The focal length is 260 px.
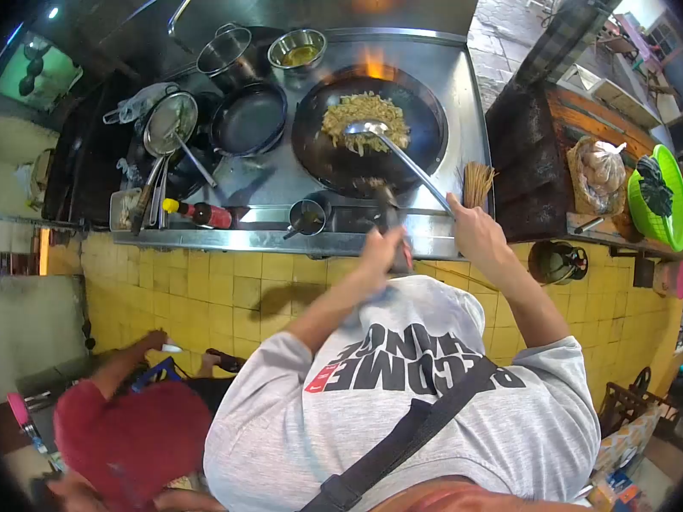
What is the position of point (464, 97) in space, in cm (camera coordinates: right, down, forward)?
(40.5, -52.3, 68.1)

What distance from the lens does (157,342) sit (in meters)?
0.79

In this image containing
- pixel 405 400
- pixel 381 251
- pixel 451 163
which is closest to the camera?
pixel 405 400

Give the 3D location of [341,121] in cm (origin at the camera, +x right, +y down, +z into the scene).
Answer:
(-0.1, -35.5, 63.0)

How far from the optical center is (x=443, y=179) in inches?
27.69

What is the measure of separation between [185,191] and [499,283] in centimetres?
93.7

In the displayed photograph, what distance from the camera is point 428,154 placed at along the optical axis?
618 mm

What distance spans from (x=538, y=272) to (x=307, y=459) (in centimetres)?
145.2

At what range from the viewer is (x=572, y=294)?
2.963 feet

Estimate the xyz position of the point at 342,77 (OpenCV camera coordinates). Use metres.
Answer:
(0.000, -0.494, 0.606)

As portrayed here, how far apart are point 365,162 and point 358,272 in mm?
366

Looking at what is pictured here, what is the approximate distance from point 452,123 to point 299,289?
3.594 feet

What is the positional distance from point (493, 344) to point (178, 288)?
6.641 feet

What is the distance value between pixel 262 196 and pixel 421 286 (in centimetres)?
55.0

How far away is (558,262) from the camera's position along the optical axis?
40.25 inches

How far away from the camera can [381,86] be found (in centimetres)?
61.6

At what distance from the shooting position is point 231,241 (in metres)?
0.77

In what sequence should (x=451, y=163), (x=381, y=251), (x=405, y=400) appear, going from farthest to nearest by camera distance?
(x=451, y=163), (x=381, y=251), (x=405, y=400)

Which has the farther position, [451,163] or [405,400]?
[451,163]

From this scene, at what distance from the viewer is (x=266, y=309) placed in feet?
4.65

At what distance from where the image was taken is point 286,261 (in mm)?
1431
